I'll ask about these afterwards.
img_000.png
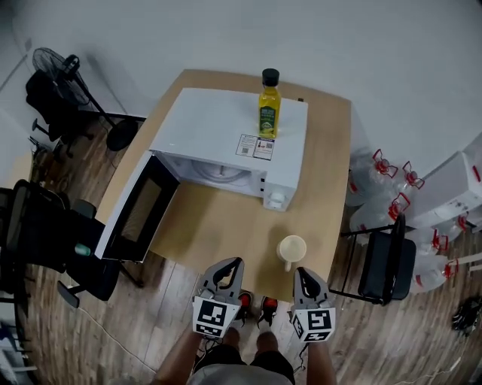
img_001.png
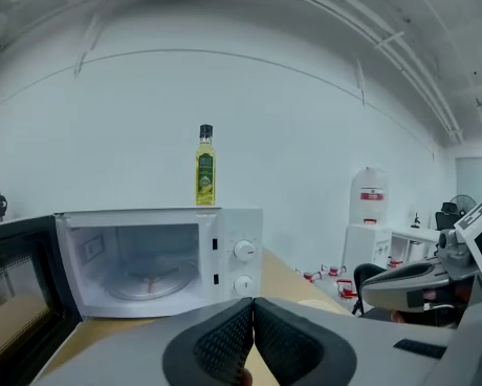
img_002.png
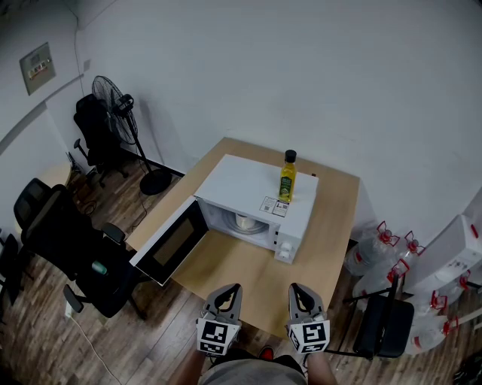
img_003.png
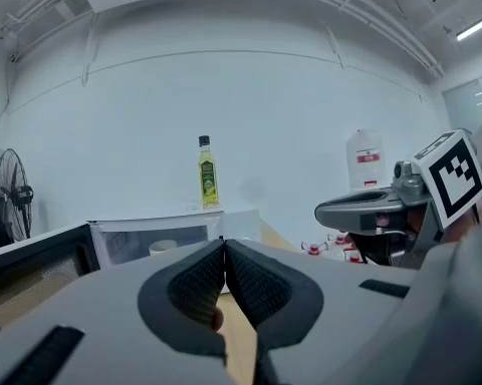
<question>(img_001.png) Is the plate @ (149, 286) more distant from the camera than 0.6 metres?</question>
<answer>no</answer>
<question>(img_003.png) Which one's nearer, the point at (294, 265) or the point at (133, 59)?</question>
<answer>the point at (294, 265)</answer>
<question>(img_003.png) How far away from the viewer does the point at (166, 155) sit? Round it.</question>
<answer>0.94 metres</answer>
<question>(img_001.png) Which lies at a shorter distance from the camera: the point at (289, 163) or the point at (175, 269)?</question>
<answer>the point at (175, 269)</answer>
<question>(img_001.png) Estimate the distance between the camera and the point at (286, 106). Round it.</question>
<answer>1.13 metres</answer>
